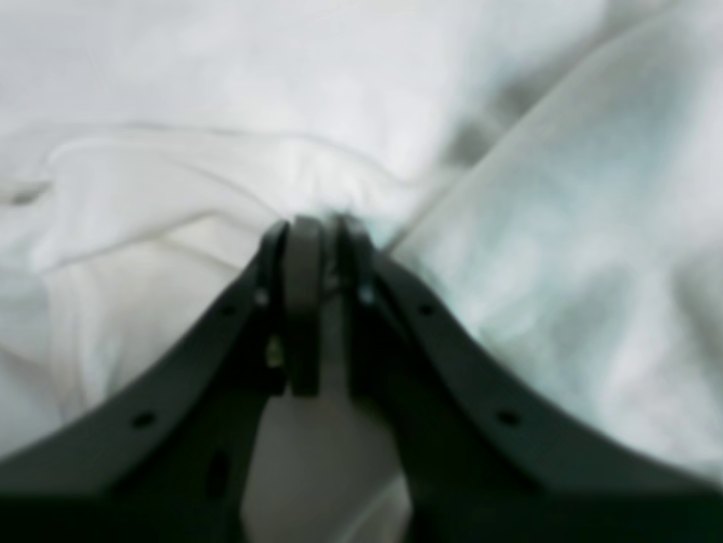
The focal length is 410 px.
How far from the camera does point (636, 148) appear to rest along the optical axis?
0.11 m

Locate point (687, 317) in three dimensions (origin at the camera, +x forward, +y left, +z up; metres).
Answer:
(0.111, -0.083, -0.012)

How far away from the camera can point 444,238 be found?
0.370ft

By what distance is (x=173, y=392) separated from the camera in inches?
2.43

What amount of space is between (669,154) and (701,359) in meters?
0.05

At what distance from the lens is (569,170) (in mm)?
111

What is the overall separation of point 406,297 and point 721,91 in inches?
3.74

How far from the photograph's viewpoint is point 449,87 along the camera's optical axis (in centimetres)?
12.0

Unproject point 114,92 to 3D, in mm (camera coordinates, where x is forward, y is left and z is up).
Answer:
(126, 79, 57)

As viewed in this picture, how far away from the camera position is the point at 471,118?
0.12 m

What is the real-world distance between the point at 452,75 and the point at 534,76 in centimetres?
2.3

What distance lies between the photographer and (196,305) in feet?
0.40

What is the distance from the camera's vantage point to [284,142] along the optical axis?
120 millimetres

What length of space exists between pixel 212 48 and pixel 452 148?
7.8cm

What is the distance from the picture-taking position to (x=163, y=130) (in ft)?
0.42

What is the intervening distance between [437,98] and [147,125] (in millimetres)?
90

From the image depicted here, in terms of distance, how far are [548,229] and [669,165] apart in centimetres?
3.3

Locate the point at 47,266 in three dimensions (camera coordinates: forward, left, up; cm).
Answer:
(12.2, 9.8, 0.2)
